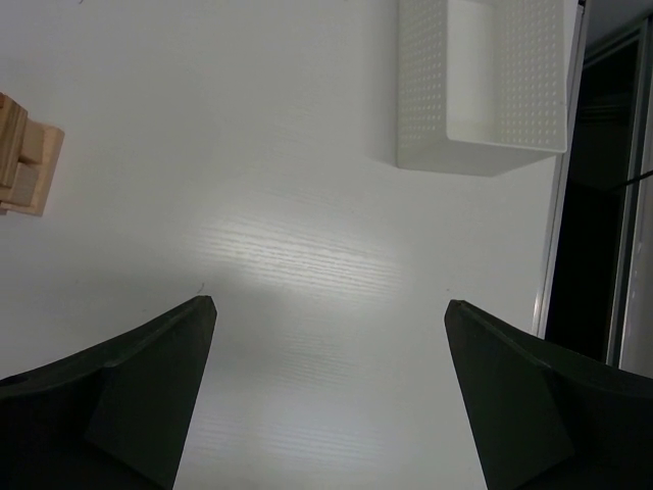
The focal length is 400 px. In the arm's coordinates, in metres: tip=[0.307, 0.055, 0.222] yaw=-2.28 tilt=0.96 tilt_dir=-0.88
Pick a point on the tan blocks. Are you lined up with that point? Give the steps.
Tan blocks: pixel (23, 153)
Spot straight below the gripper: (269, 292)
Gap right in the image: about -0.189 m
Gap up in the image: about 0.107 m
Image right, in the arm's axes = (cos(yaw), sin(yaw)) = (cos(-2.28), sin(-2.28)) = (-0.651, -0.759)
Image up, in the arm's axes = (-sin(yaw), cos(yaw)) = (0.759, -0.651)
Move = gap right * image right + gap up * image up = -0.189 * (-0.651, -0.759) + 0.107 * (0.759, -0.651) = (0.204, 0.074) m
New position = tip + move = (0.307, 0.055) + (0.204, 0.074) = (0.511, 0.129) m
Length of the move = sqrt(0.204^2 + 0.074^2) = 0.217 m
Lined up (within 0.02 m)? 0.217 >= 0.02, so no
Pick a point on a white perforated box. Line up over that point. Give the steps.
White perforated box: pixel (480, 82)
Spot straight below the gripper: (269, 292)
Gap right in the image: about 0.230 m
Gap up in the image: about 0.231 m
Image right, in the arm's axes = (cos(yaw), sin(yaw)) = (cos(-2.28), sin(-2.28)) = (-0.651, -0.759)
Image up, in the arm's axes = (-sin(yaw), cos(yaw)) = (0.759, -0.651)
Move = gap right * image right + gap up * image up = 0.230 * (-0.651, -0.759) + 0.231 * (0.759, -0.651) = (0.026, -0.325) m
New position = tip + move = (0.307, 0.055) + (0.026, -0.325) = (0.333, -0.270) m
Length of the move = sqrt(0.026^2 + (-0.325)^2) = 0.326 m
Already lined up (within 0.02 m)? 0.326 >= 0.02, so no
